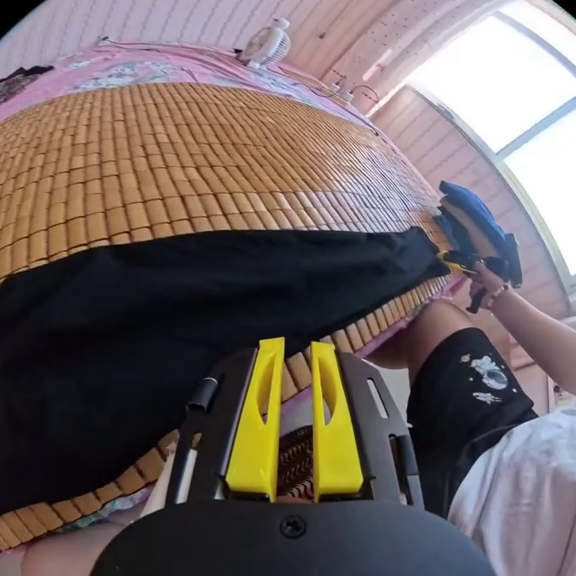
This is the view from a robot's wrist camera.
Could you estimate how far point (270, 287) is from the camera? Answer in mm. It's roughly 271 mm from the lens.
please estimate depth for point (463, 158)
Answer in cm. 128 cm, roughly.
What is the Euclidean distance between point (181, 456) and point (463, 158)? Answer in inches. 78 in or so.
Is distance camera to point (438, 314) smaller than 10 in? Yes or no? no
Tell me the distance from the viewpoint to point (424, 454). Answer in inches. 10 in from the camera.
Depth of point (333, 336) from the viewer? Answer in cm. Point (333, 336) sits about 29 cm away.
